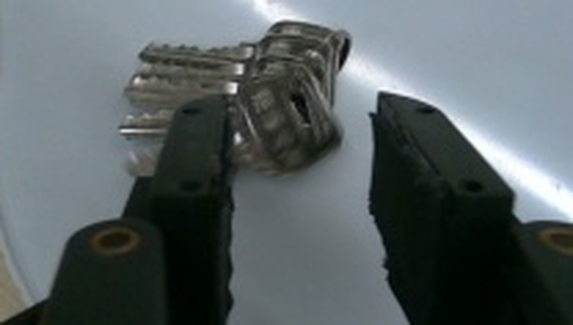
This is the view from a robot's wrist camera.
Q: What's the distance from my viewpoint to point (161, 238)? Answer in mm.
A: About 71 millimeters
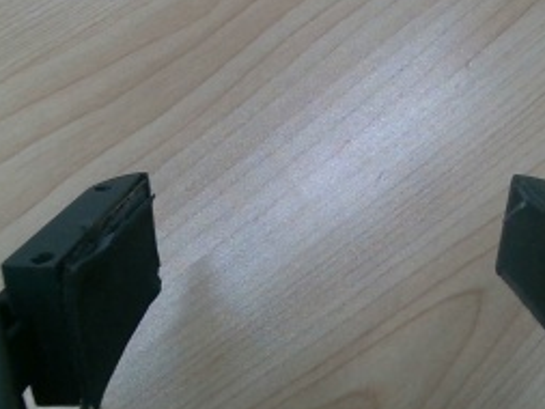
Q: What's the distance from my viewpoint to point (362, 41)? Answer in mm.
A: About 154 millimeters
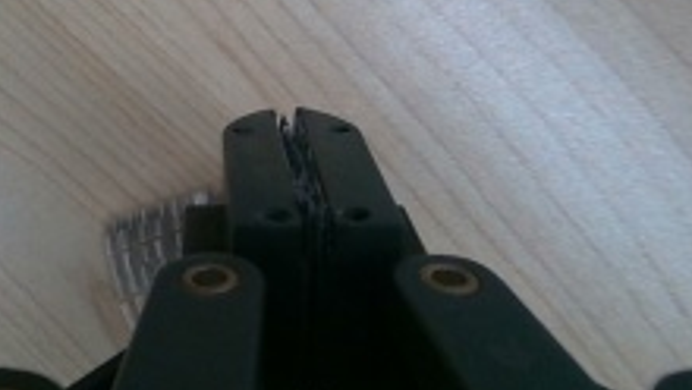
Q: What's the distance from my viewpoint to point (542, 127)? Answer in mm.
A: About 147 millimeters
